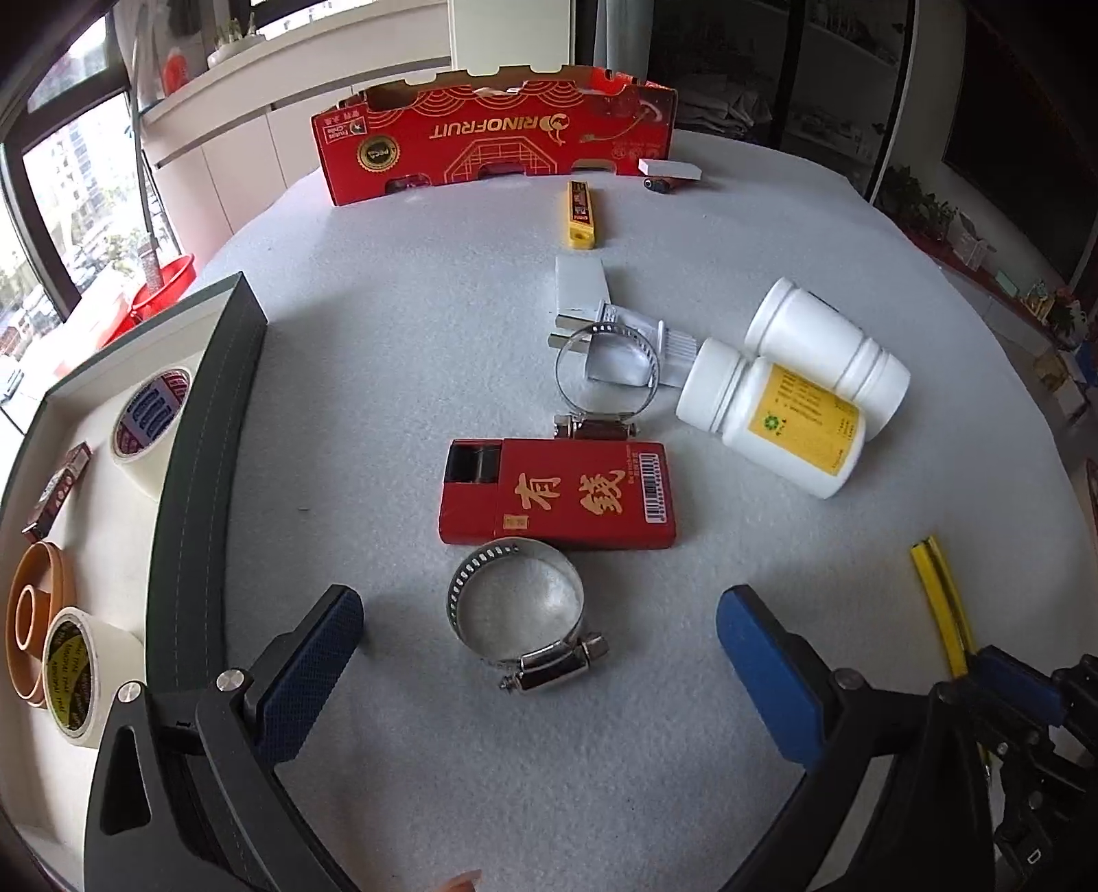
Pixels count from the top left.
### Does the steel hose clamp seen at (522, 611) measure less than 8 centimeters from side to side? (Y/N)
Y

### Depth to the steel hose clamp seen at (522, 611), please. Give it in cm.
~11.3 centimeters

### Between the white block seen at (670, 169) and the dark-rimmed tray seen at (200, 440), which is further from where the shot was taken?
The white block

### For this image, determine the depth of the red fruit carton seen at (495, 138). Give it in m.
~0.254 meters

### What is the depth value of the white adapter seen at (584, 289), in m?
~0.175 meters

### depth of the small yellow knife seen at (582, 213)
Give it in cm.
~22.5 centimeters

